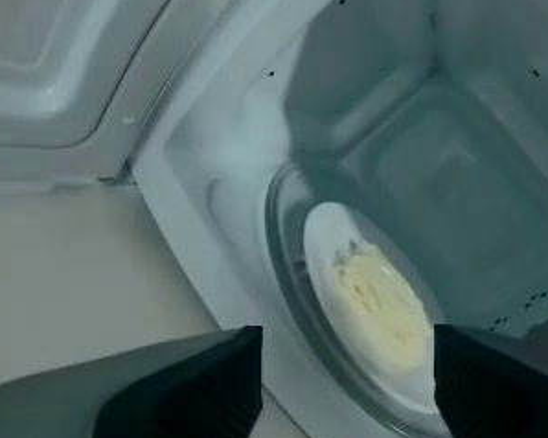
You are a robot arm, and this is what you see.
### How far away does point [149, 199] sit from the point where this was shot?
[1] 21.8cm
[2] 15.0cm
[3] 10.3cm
2

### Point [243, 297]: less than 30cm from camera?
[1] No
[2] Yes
2

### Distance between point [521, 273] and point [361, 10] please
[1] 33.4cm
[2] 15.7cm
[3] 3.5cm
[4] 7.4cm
1

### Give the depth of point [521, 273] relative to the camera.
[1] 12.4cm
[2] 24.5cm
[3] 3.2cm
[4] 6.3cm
2

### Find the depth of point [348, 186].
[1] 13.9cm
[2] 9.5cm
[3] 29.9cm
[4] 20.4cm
3

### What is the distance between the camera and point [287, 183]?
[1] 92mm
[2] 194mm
2

